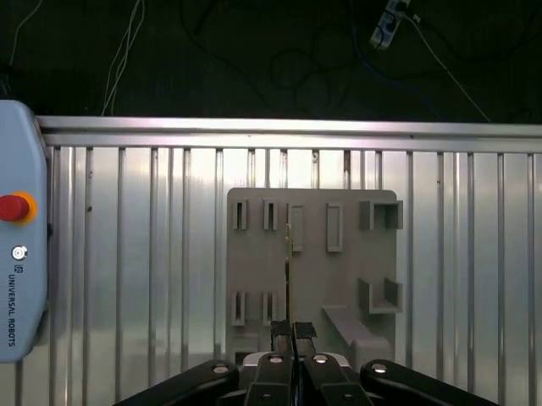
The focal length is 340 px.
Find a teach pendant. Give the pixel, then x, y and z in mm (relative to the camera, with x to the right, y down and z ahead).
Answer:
(17, 255), at (-281, 52, 370)

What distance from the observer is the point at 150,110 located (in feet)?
4.060

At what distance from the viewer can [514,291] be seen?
42.2 cm

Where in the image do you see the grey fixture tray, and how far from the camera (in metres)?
[339,280], 0.407 metres

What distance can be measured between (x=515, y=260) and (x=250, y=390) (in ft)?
1.504

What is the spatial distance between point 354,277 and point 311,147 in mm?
168

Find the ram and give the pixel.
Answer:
[290, 263]

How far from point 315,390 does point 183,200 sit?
344 millimetres

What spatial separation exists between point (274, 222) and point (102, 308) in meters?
0.236

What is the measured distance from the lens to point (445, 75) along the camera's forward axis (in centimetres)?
127.1

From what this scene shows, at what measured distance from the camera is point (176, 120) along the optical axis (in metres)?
0.414

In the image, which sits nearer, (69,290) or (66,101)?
(69,290)

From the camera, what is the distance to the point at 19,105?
1.234 feet

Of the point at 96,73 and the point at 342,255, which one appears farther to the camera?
the point at 96,73

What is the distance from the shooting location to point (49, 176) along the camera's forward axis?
40.5 cm

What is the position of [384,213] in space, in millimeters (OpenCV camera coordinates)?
(142, 7, 412)

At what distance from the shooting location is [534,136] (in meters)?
0.427

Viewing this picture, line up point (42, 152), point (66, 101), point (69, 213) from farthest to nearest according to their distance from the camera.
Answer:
1. point (66, 101)
2. point (69, 213)
3. point (42, 152)

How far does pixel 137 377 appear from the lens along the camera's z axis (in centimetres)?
40.5

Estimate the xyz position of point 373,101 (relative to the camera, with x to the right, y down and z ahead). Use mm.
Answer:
(390, -400, 1260)
